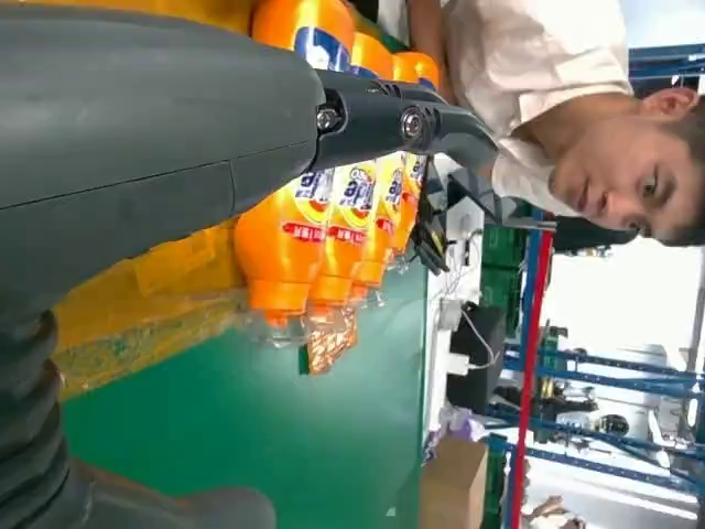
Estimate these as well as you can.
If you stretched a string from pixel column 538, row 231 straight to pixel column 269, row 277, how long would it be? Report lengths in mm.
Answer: About 2249 mm.
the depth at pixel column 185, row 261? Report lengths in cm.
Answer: About 36.9 cm.
